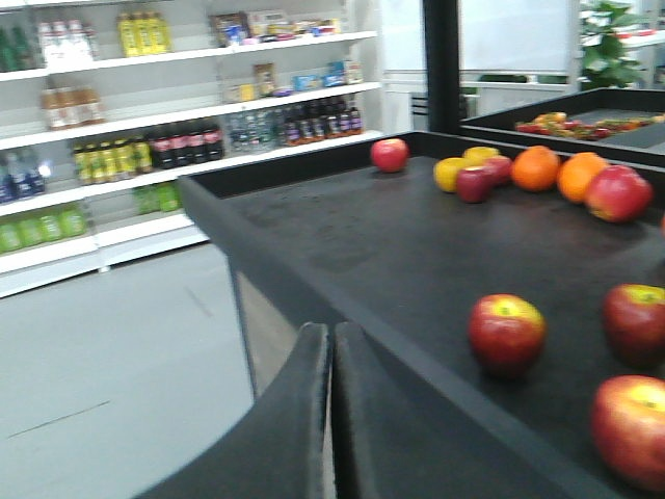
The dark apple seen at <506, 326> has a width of 70 mm.
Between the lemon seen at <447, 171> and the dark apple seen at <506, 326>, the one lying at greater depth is the lemon.
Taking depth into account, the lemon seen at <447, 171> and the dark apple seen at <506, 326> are 669 mm apart.
